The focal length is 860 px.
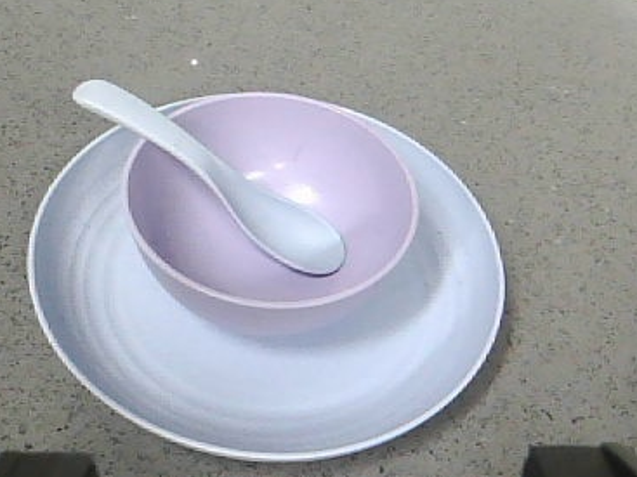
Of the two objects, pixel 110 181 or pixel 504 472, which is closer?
pixel 504 472

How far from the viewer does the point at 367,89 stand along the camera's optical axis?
1.816ft

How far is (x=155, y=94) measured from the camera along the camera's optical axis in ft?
1.715

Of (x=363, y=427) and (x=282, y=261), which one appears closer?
(x=363, y=427)

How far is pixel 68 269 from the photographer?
0.411m

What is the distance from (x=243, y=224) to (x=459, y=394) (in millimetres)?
131

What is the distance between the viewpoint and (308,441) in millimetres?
357

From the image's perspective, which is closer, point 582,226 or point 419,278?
point 419,278

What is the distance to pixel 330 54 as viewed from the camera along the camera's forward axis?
574 mm

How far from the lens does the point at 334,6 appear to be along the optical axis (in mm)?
616

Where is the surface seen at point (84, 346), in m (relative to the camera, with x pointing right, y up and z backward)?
(-0.105, -0.048, -0.385)

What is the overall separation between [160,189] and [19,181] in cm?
9.6

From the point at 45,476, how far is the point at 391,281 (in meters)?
0.339

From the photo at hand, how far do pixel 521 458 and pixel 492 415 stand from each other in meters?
0.024

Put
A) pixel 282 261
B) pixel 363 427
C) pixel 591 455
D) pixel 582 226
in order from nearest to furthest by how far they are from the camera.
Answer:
pixel 591 455 → pixel 363 427 → pixel 282 261 → pixel 582 226

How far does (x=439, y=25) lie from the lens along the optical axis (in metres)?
0.615

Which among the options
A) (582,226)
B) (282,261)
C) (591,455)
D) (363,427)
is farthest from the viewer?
(582,226)

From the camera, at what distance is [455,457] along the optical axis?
378mm

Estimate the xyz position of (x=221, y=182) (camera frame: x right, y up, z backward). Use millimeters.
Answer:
(-47, 27, -419)

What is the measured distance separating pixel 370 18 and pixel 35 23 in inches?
8.78

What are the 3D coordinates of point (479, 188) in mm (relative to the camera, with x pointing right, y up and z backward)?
(93, 29, -502)

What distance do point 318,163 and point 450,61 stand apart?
18.3 centimetres

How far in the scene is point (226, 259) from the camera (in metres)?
0.423
